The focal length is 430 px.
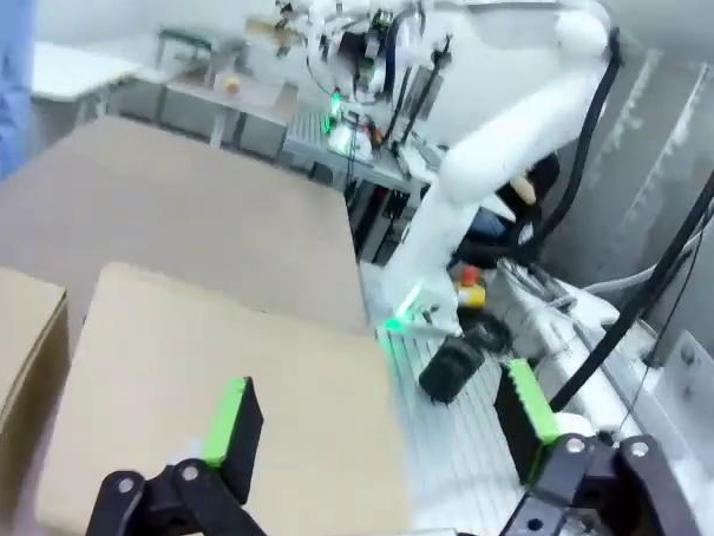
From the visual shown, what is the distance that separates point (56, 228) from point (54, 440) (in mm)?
352

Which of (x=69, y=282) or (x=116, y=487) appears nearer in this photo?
(x=116, y=487)

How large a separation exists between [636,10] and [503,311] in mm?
2597

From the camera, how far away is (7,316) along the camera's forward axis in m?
0.228

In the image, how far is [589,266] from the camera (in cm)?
333.0

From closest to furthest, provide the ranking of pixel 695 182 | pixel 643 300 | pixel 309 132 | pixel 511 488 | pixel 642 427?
pixel 643 300 → pixel 511 488 → pixel 642 427 → pixel 309 132 → pixel 695 182

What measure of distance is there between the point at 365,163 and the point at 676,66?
3037 mm

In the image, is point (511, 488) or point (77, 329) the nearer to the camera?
point (77, 329)

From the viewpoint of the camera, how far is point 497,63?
10.471 ft

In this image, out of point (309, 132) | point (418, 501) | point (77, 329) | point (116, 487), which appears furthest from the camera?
point (309, 132)

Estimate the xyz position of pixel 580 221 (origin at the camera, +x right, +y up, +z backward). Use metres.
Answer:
(2.078, 0.435, -3.604)

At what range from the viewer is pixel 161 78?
5.090 ft

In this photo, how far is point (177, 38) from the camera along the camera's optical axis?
1600mm

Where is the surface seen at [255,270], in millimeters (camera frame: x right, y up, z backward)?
(-139, -4, -576)

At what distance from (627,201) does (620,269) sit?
1.966 feet

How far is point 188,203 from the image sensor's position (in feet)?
2.084

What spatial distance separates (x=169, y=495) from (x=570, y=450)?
0.311 ft

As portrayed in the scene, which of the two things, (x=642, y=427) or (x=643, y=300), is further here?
(x=642, y=427)

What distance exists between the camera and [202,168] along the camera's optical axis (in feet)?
2.490

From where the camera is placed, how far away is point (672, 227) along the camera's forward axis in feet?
8.421

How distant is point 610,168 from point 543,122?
3.355m

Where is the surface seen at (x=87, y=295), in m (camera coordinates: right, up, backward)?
(-0.290, -0.030, -0.397)

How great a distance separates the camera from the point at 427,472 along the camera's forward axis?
0.589 m
